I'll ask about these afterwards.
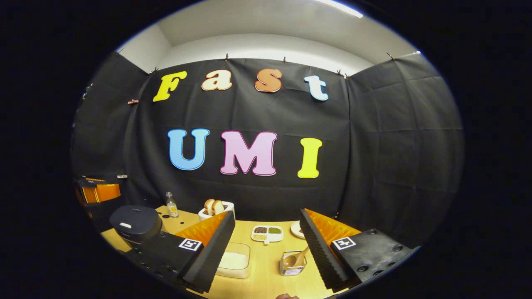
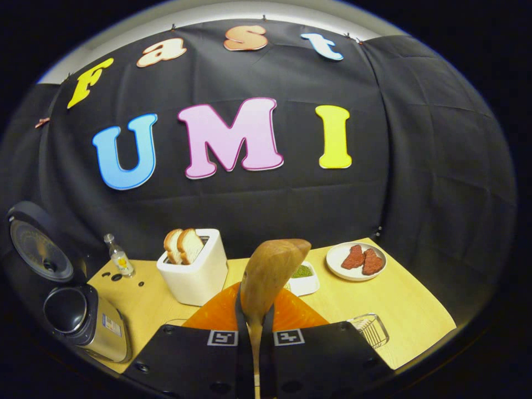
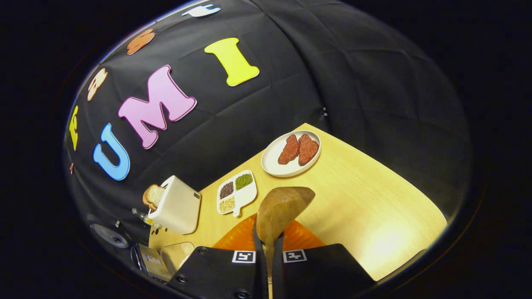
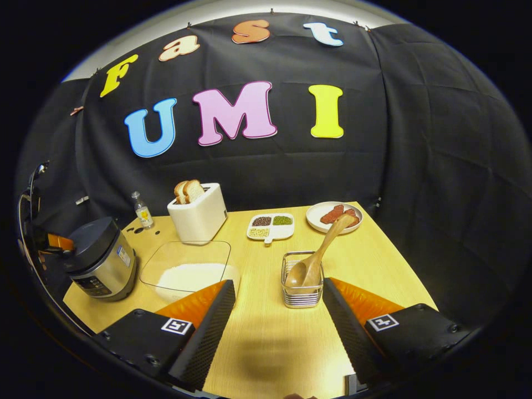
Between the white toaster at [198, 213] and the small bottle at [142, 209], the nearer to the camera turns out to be the white toaster.
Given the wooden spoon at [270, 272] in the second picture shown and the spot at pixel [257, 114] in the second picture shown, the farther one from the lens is the spot at pixel [257, 114] in the second picture shown.
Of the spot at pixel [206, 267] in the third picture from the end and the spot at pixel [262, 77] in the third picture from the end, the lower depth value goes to the spot at pixel [206, 267] in the third picture from the end.
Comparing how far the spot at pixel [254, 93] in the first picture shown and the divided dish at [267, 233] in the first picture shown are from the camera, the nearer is the divided dish at [267, 233] in the first picture shown.
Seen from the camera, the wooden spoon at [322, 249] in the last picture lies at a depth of 31.5 cm.
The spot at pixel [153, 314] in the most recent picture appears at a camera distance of 6.4 cm.
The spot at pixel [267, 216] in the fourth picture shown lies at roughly 67.0 cm from the camera.
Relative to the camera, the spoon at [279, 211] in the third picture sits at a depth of 8.2 cm.
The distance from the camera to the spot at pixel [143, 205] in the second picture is 56.2 cm.
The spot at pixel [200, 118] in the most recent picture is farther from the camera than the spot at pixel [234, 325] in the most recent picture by 41.6 cm.
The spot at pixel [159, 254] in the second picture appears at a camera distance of 61.7 cm.
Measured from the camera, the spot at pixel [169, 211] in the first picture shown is 56.2 cm away.
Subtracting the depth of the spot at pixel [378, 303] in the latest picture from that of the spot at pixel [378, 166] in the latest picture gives 73.2 cm.
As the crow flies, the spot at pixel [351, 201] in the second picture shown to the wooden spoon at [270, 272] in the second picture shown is 78.5 cm.
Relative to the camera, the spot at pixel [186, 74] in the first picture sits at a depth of 72.8 cm.
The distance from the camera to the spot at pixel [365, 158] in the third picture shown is 27.7 cm.
